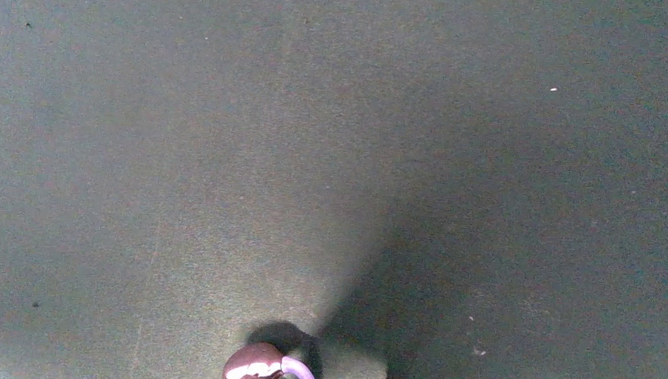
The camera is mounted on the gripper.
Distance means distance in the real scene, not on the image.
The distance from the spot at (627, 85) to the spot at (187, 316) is 143 millimetres.
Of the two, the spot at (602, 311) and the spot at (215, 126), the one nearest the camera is the spot at (602, 311).
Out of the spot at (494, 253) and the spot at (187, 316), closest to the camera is the spot at (494, 253).
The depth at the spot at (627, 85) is 92 millimetres.
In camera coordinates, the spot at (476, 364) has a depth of 103 millimetres.
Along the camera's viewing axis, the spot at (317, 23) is 108 millimetres out.
